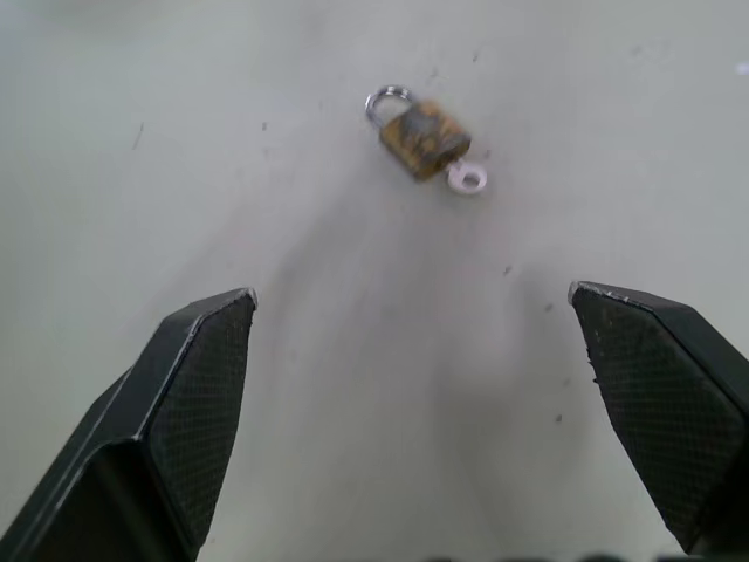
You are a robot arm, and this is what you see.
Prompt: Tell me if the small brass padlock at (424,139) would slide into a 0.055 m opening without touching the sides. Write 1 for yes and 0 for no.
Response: 1

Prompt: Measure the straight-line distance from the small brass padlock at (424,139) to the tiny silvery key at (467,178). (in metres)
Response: 0.019 m

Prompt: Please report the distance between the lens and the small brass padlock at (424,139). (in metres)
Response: 0.151 m

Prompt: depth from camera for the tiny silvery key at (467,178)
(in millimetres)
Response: 148 mm

